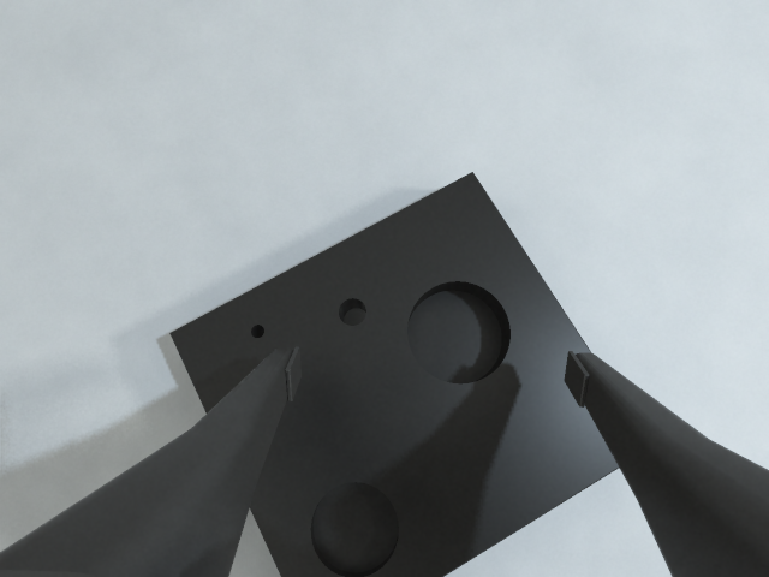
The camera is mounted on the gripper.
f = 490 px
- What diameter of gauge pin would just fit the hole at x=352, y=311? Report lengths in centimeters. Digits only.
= 1.0
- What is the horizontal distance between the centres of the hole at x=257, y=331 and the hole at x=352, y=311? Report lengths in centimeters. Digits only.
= 3.5
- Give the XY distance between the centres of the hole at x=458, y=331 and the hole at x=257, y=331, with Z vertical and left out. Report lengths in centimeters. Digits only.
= 7.3
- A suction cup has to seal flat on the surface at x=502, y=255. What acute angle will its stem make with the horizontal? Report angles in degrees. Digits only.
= 90
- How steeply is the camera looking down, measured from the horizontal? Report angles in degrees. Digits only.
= 77
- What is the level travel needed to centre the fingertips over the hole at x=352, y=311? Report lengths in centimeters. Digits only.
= 3.4
